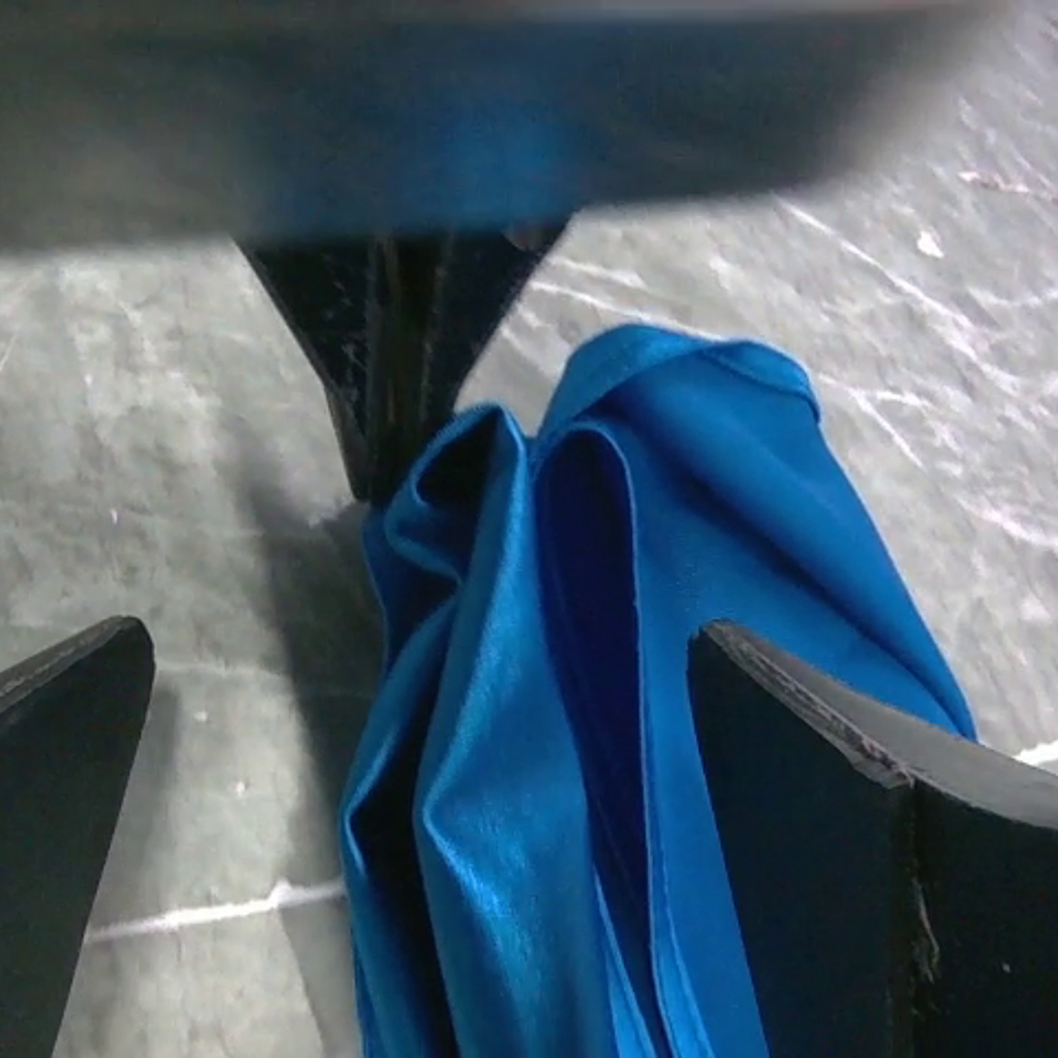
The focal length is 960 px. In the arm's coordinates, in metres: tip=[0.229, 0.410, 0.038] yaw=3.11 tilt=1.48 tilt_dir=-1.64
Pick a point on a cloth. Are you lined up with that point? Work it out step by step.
Cloth: pixel (655, 519)
Spot straight below the gripper: (408, 660)
Gap right in the picture ≈ 0.055 m
Gap up in the picture ≈ 0.045 m
Picture right, in the arm's axes = (cos(yaw), sin(yaw)) = (cos(3.11), sin(3.11)) = (-1.000, 0.032)
Picture up, in the arm's axes = (-sin(yaw), cos(yaw)) = (-0.032, -1.000)
Move = gap right × picture right + gap up × picture up = 0.055 × (-1.000, 0.032) + 0.045 × (-0.032, -1.000) = (-0.056, -0.043) m
Target = tip + move = (0.229, 0.410) + (-0.056, -0.043) = (0.173, 0.367) m
Distance to move = √((-0.056)² + (-0.043)²) = 0.071 m
Lined up (within 0.02 m)? 0.071 ≥ 0.02, so no
